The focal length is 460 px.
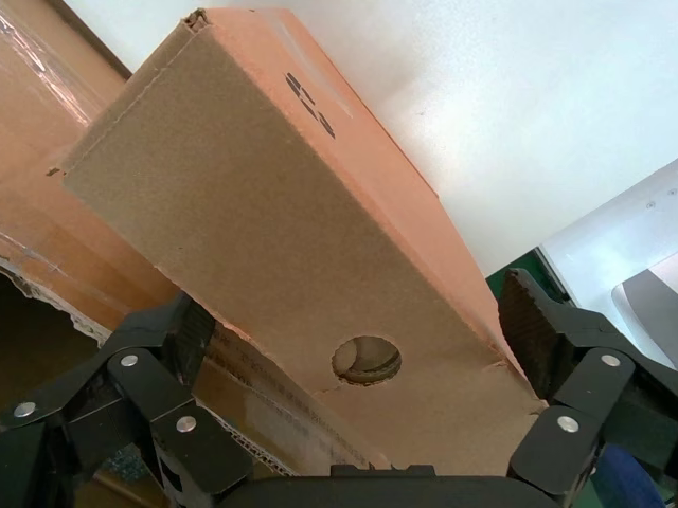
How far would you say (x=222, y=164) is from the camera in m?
0.10

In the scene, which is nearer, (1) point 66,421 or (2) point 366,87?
(1) point 66,421

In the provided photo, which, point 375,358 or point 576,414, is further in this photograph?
point 375,358

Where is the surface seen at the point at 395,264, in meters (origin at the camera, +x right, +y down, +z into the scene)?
(0.014, 0.003, 0.115)

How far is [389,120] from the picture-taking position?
15.16 inches

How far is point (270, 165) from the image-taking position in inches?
3.97

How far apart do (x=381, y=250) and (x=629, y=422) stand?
67 millimetres

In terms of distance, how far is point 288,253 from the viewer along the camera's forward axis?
11.3cm

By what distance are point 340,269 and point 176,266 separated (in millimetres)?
41

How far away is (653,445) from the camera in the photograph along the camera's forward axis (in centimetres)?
10.1

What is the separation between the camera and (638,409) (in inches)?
3.97

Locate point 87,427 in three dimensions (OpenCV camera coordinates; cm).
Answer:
(-5.4, 3.7, 9.5)

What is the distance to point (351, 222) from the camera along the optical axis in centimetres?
10.9

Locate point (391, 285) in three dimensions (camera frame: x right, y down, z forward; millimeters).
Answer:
(13, 8, 119)

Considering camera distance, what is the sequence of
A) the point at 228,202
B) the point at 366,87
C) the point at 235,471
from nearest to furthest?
the point at 235,471 → the point at 228,202 → the point at 366,87

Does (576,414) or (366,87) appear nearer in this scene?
(576,414)

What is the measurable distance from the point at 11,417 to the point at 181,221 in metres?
0.05

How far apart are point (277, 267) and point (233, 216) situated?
17 millimetres

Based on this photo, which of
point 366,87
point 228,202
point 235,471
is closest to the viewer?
point 235,471

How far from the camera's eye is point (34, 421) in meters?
0.09

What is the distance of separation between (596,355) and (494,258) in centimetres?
36.8

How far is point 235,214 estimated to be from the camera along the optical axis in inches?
4.22
